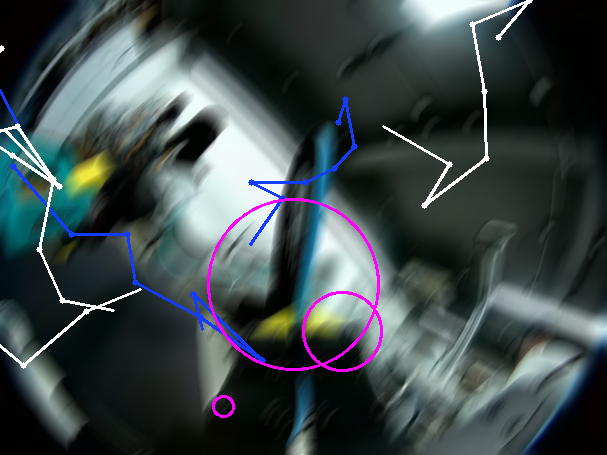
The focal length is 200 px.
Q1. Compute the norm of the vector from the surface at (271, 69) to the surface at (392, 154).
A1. ~2.38 metres

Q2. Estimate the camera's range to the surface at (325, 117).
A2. ~2.84 metres

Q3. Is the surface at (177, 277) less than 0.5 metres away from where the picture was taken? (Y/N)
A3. Y

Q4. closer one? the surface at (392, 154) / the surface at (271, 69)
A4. the surface at (392, 154)

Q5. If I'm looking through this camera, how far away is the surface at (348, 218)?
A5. ~3.49 metres

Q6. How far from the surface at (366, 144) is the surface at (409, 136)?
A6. ~0.75 metres

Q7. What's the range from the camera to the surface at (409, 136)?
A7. ~1.80 metres

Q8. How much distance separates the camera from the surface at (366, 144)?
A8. ~2.47 metres

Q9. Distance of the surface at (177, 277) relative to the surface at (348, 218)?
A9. ~3.36 metres

